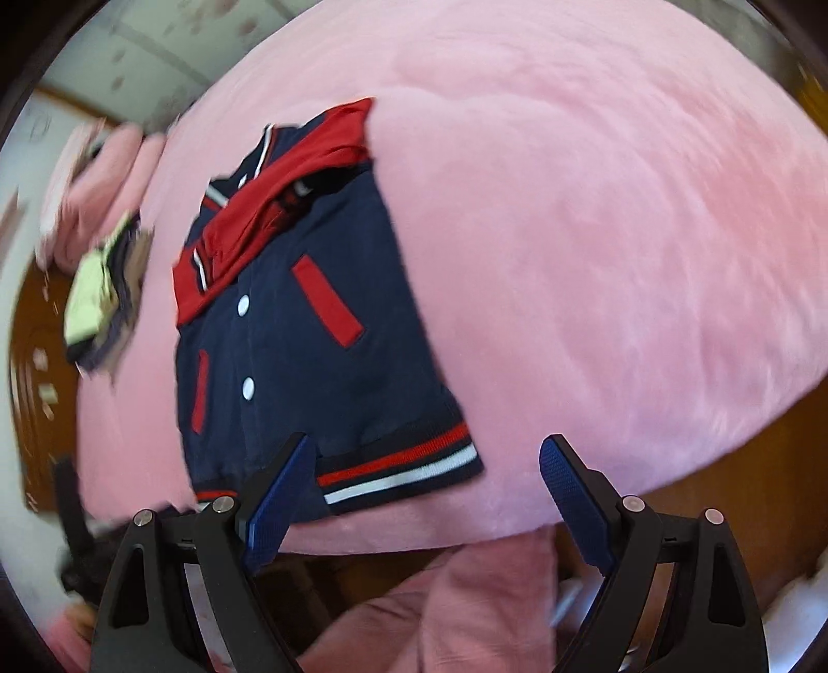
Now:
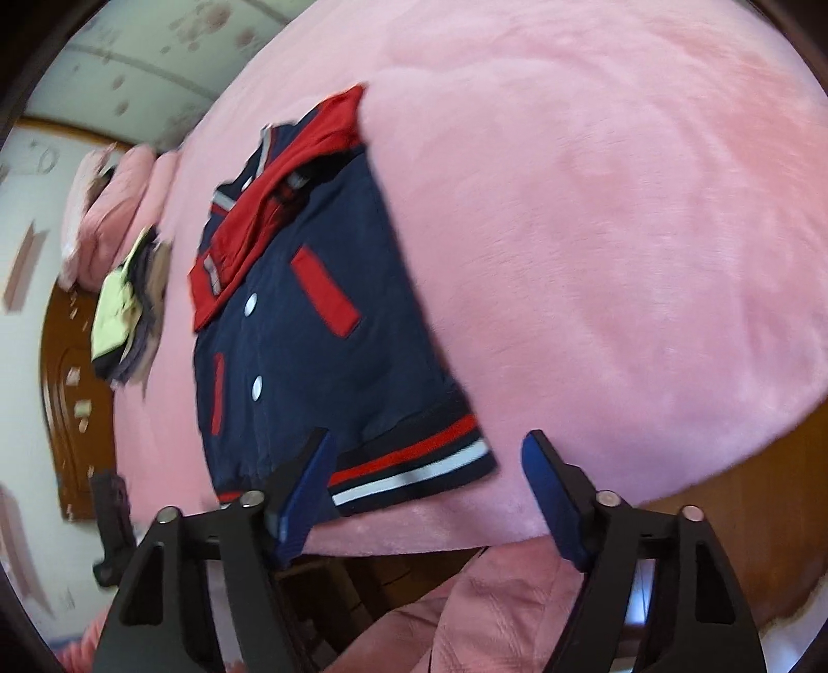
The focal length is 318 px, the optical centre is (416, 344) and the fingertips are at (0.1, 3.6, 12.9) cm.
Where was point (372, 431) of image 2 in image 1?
[370, 435]
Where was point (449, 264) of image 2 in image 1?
[451, 289]
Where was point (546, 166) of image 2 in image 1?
[544, 208]
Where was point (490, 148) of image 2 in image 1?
[495, 184]
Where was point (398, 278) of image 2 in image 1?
[403, 298]
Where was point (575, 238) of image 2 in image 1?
[564, 277]
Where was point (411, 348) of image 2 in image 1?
[412, 362]
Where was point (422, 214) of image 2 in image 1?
[428, 239]
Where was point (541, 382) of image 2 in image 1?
[525, 398]
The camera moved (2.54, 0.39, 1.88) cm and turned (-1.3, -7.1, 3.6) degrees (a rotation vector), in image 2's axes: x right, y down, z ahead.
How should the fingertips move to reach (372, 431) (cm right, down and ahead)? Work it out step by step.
In image 1: (370, 435)
Lens distortion: small
Without the rotation = (370, 435) rotated by (1.3, 7.1, -3.6) degrees = (415, 428)
Shift in x = 415 - 372 = 43 px
Pixels from centre = 415 - 416 = -1 px
Depth = (focal length × move right - pixels from centre × move ahead) / shift = (318 × 2.54 - (-1) × 1.88) / 43 = (807.72 - (-1.88)) / 43 = 809.6 / 43 = 18.8 cm
Right of the camera ≈ -2.7 cm
Down from the camera ≈ 5.4 cm
Offset = (right, down, depth) - fingertips = (-2.7, 5.4, 18.8) - (0.1, 3.6, 12.9) = (-2.8, 1.8, 5.9) cm
Between the fingers? no
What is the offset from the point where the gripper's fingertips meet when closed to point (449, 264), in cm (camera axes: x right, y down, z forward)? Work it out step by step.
In image 1: (451, 289)
Lens distortion: small
Without the rotation = (451, 289) rotated by (1.3, 7.1, -3.6) degrees = (488, 277)
Shift in x = 488 - 449 = 39 px
Pixels from centre = 488 - 416 = 72 px
Depth = (focal length × move right - pixels from centre × move ahead) / shift = (318 × 2.54 - 72 × 1.88) / 39 = (807.72 - 135.36) / 39 = 672.36 / 39 = 17.2 cm
Right of the camera = (x - centre x) × depth / focal length = (449 - 416) × 17.2 / 318 = 1.8 cm
Down from the camera = (y - centre y) × depth / focal length = (264 - 344) × 17.2 / 318 = -4.3 cm
Offset = (right, down, depth) - fingertips = (1.8, -4.3, 17.2) - (0.1, 3.6, 12.9) = (1.7, -7.9, 4.3) cm
Between the fingers? no
